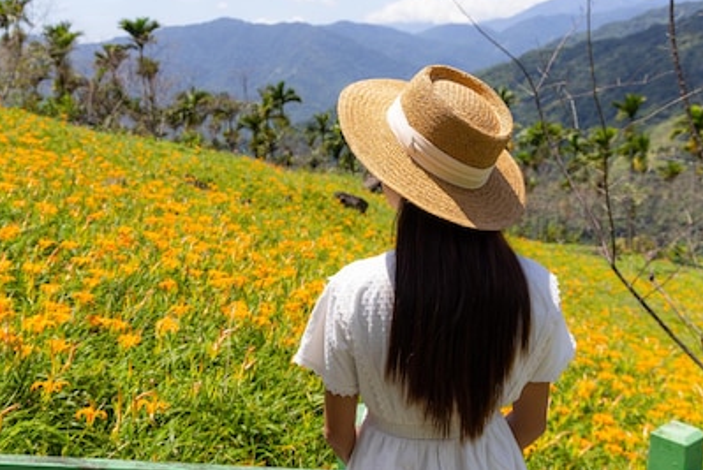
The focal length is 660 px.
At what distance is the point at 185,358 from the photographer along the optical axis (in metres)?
2.60

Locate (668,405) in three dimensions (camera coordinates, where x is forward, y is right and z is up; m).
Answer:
(4.60, 2.13, -1.16)

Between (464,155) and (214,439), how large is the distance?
151 centimetres

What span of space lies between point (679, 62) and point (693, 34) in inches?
15.3

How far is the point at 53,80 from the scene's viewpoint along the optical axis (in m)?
31.0

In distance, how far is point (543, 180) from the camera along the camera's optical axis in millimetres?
56156

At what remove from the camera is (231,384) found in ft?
8.15

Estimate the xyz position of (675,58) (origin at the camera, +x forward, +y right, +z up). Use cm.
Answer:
(215, 99, 54)

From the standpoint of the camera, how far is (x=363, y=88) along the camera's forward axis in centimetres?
133

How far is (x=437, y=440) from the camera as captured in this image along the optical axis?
124 cm

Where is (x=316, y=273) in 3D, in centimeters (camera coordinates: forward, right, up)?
(478, -26, -28)

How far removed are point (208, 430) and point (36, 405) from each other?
59 centimetres

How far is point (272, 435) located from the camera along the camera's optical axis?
8.09 feet

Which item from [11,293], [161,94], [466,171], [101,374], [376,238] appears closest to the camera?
[466,171]

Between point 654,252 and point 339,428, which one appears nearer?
point 339,428

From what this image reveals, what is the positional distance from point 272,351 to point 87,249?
1308mm

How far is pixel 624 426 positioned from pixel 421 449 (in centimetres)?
341

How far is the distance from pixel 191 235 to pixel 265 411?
2.15 m

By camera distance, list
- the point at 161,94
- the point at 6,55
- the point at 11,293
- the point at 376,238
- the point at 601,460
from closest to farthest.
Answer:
1. the point at 11,293
2. the point at 601,460
3. the point at 376,238
4. the point at 6,55
5. the point at 161,94

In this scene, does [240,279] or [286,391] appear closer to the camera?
[286,391]

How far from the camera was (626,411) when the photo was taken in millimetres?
4427

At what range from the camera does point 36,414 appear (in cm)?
198

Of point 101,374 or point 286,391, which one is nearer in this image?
point 101,374
